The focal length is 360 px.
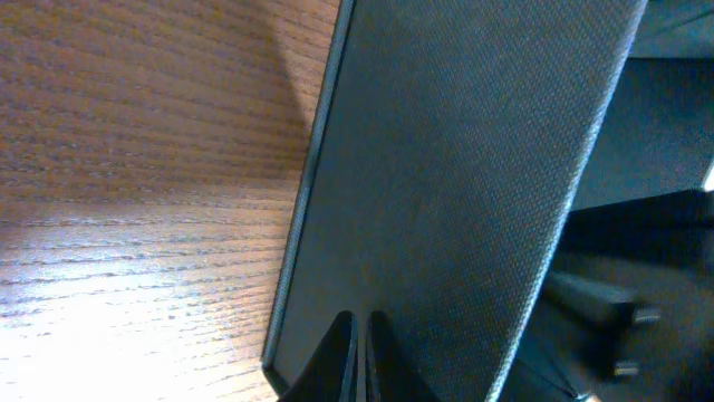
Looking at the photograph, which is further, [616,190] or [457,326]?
[616,190]

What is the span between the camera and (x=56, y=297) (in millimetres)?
89

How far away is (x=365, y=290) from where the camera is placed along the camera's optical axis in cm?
9.8

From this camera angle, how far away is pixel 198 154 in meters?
0.10

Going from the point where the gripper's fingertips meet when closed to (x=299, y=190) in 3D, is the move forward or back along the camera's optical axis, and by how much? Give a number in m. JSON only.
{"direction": "forward", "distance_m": 0.028}

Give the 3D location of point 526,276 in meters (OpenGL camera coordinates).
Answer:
(0.031, -0.014, -0.068)

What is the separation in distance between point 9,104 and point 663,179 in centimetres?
27.5

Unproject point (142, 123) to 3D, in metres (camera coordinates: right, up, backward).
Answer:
(-0.054, 0.019, -0.089)

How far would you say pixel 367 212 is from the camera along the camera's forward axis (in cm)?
9.9

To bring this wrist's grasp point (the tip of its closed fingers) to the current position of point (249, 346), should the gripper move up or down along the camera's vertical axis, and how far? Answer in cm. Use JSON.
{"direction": "down", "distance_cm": 2.0}

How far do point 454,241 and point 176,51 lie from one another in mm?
81

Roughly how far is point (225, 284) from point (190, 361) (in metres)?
0.03

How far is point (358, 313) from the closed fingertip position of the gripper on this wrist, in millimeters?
5

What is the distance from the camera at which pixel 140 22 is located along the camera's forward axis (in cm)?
8.2

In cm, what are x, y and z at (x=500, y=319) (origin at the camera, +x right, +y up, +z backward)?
(2.8, -2.3, -7.1)

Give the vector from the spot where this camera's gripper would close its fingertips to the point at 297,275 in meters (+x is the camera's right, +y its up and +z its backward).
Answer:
(-0.020, 0.009, -0.028)

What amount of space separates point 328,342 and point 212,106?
6.9 centimetres

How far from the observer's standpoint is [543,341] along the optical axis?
12.9cm

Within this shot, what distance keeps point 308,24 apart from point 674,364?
0.452ft

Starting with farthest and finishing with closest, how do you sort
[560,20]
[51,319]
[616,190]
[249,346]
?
[616,190], [249,346], [51,319], [560,20]

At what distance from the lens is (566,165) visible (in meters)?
0.06

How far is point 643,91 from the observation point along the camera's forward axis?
0.21m

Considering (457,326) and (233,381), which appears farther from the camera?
(233,381)

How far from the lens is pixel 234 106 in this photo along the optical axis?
102 millimetres

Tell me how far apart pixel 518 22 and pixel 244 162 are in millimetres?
80

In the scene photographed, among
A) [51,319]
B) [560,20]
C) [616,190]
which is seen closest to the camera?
[560,20]

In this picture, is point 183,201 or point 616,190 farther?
point 616,190
